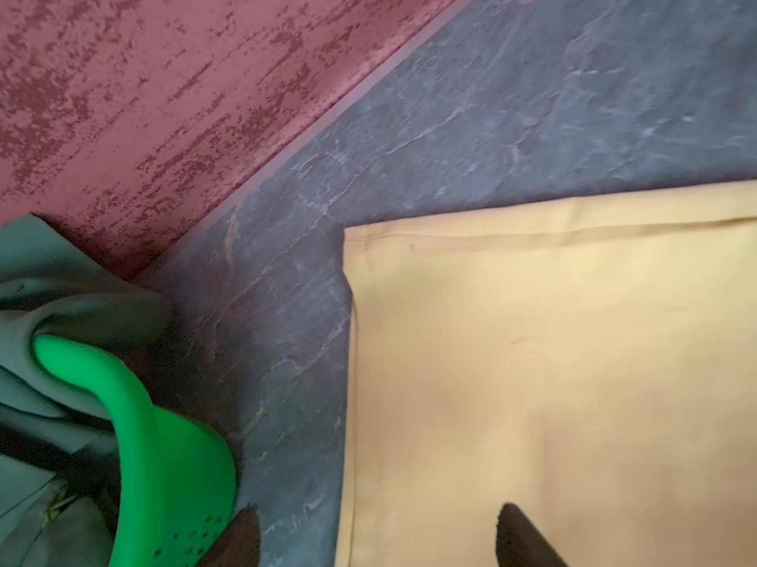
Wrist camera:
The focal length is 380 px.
In the image, the sideways direction away from the cloth at x=647, y=363 for the gripper is left.
In the frame, the cloth at x=647, y=363 relative to the bright green perforated basket at x=178, y=473 is on the right.
Looking at the image, the cloth at x=647, y=363 is positioned relative to the bright green perforated basket at x=178, y=473 in this vertical direction: up.
